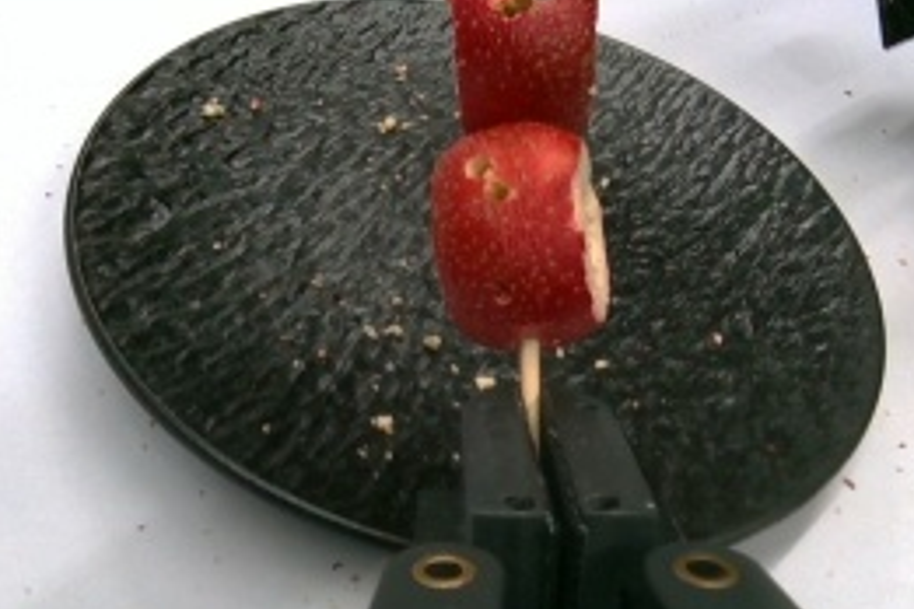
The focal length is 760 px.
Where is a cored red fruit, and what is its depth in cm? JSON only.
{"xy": [516, 208], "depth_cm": 8.6}
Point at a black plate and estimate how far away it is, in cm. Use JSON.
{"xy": [246, 239], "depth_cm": 19.0}
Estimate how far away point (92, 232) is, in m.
0.169
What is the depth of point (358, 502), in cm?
14.1
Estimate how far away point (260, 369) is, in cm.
16.4
